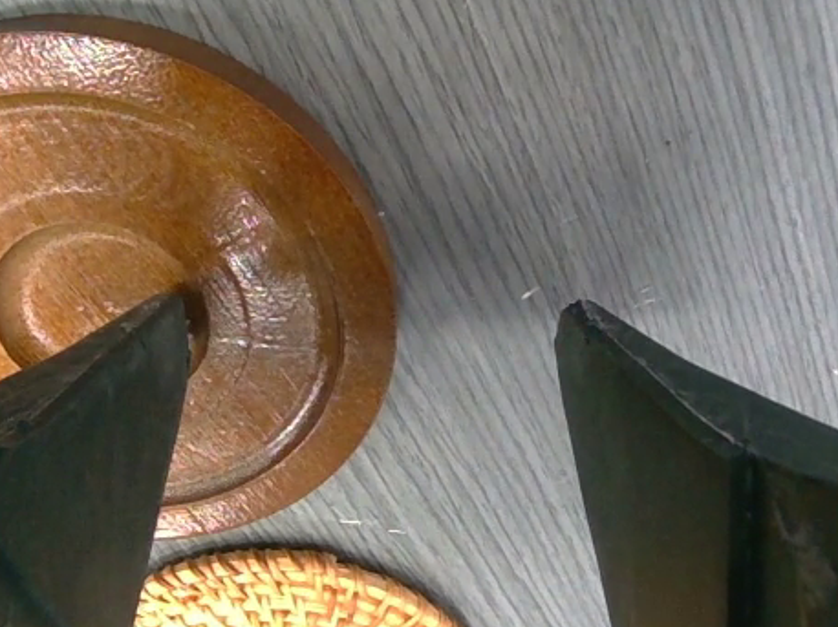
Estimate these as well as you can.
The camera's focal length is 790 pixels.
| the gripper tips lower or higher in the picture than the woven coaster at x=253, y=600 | higher |
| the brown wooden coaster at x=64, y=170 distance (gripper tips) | 6 centimetres |
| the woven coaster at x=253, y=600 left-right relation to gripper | left |
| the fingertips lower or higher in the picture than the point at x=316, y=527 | higher |
